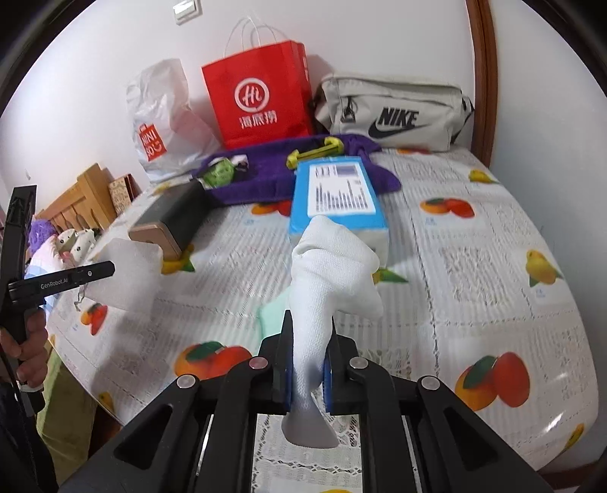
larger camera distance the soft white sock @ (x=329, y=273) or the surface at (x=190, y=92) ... The surface at (x=190, y=92)
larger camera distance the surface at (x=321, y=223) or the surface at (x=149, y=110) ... The surface at (x=149, y=110)
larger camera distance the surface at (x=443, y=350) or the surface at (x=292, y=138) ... The surface at (x=292, y=138)
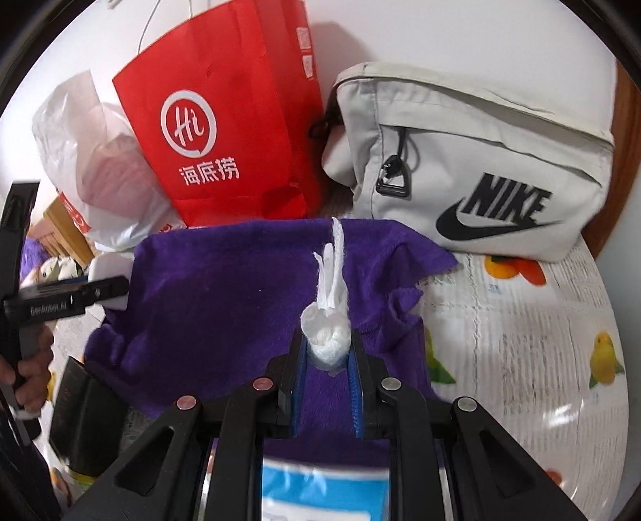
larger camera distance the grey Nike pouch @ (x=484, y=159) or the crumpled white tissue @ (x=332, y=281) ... The grey Nike pouch
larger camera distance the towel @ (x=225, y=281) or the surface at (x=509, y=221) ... The towel @ (x=225, y=281)
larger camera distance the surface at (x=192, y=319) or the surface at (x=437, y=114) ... The surface at (x=192, y=319)
